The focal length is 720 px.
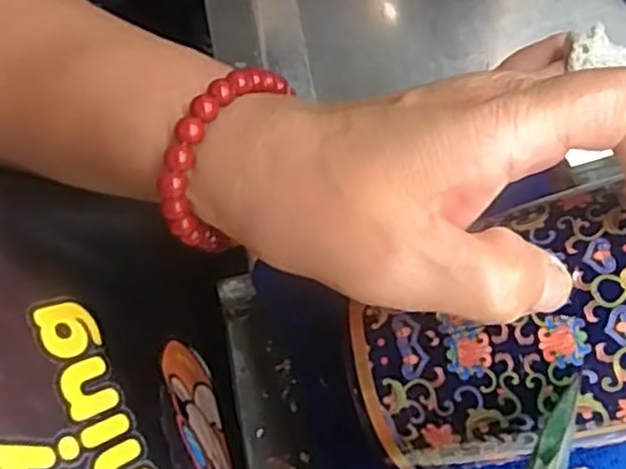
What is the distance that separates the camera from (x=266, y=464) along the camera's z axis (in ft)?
1.010

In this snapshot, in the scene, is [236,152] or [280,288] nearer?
[236,152]

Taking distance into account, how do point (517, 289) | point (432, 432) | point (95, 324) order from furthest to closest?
1. point (95, 324)
2. point (432, 432)
3. point (517, 289)

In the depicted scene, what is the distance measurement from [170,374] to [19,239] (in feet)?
0.287

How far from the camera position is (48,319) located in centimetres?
23.9

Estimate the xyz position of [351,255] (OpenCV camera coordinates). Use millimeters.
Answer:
(10, 5, 178)

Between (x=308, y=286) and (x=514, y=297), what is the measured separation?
15.3 cm

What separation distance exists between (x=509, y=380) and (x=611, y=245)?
0.050m

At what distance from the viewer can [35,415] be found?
225 millimetres

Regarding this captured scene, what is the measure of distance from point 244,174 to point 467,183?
5.9 centimetres

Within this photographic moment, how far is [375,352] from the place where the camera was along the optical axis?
8.84 inches

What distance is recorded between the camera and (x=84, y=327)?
24.8cm

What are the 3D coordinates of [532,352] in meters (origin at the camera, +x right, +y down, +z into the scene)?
(0.064, 0.035, 0.202)

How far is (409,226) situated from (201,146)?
0.067 meters

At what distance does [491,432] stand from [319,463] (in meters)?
0.108

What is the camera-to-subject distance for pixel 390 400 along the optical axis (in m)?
0.222

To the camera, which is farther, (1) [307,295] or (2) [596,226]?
(1) [307,295]

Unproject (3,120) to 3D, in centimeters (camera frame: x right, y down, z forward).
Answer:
(-9.9, -3.9, 26.2)

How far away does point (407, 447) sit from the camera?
0.746 ft

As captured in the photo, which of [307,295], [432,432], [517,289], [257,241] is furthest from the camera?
[307,295]

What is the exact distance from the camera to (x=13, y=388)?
0.729 ft

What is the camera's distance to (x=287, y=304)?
0.321 metres

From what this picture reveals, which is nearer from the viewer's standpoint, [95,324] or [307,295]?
[95,324]
